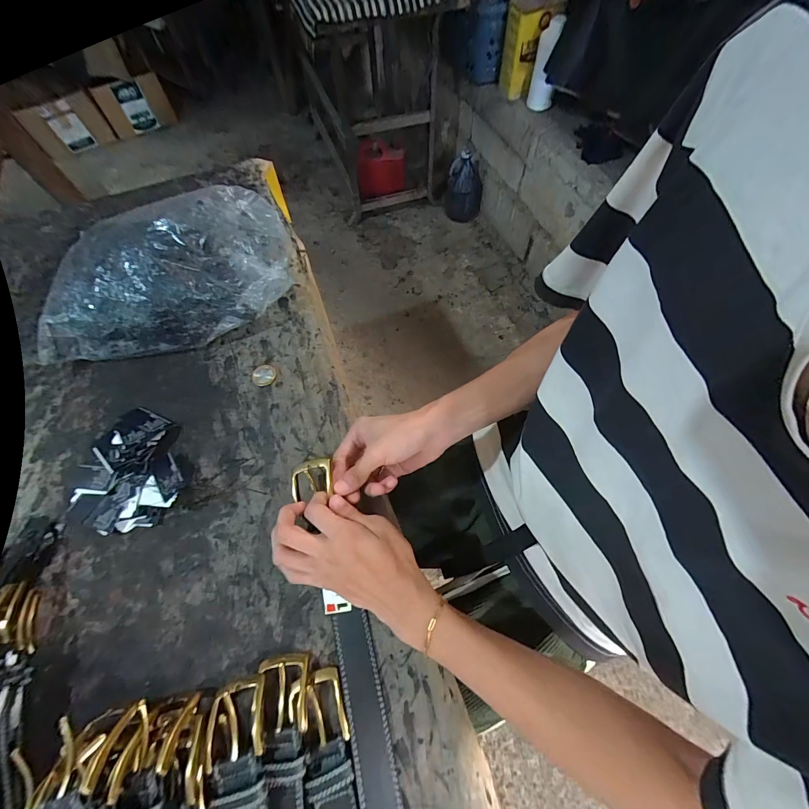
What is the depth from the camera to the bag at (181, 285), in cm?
44.1
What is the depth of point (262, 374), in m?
0.44
